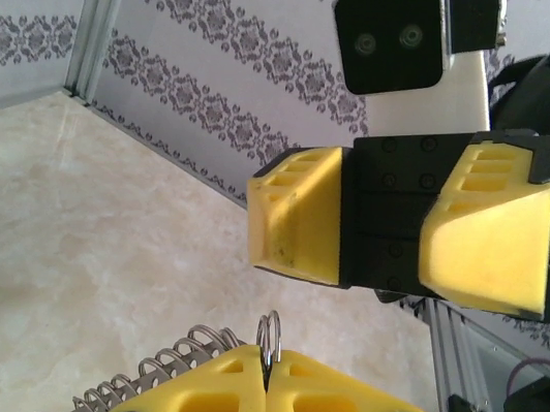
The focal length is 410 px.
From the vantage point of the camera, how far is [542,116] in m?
0.210

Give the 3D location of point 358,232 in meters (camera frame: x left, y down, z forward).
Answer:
(-0.038, 0.012, 0.186)

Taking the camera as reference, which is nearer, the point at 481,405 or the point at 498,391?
the point at 481,405

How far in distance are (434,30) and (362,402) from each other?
14.0 cm

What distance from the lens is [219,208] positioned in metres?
0.617

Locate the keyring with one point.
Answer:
(269,339)

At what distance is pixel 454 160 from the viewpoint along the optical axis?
6.41 inches

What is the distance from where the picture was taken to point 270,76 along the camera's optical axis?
0.646 meters

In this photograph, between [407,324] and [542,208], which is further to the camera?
[407,324]

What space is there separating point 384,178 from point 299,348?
350 millimetres

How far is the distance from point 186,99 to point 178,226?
264 mm

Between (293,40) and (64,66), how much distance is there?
38.3 centimetres

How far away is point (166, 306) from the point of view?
0.429 metres

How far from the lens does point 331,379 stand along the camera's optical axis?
2.95 inches

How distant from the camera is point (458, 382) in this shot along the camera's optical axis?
57.9 cm

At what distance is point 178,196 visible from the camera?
58.8 cm

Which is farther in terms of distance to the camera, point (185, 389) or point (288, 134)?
point (288, 134)

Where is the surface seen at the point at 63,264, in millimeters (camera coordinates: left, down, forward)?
(214, 60, 402)
